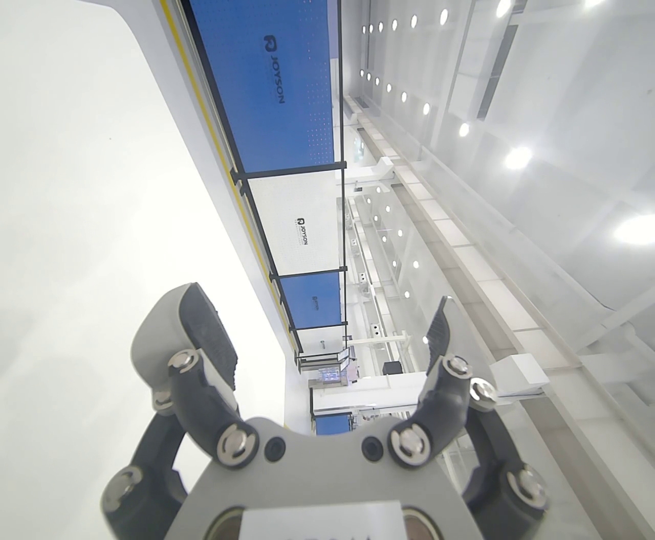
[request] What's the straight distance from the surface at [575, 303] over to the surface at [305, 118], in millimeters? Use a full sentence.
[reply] In the real scene, the surface at [575, 303] and the surface at [305, 118] are separated by 4105 millimeters, point to point.
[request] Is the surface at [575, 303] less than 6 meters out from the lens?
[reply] Yes.
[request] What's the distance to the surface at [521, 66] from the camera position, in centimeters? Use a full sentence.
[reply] From the viewpoint of this photo, the surface at [521, 66] is 316.7 centimeters away.
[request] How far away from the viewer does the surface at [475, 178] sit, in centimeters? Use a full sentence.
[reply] The range from the camera to the surface at [475, 178] is 425.1 centimeters.
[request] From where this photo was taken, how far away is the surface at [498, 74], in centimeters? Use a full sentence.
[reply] Along the camera's viewing axis, the surface at [498, 74] is 365.4 centimeters out.
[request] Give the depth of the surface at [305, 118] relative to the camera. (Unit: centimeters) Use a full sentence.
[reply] The camera is separated from the surface at [305, 118] by 186.6 centimeters.
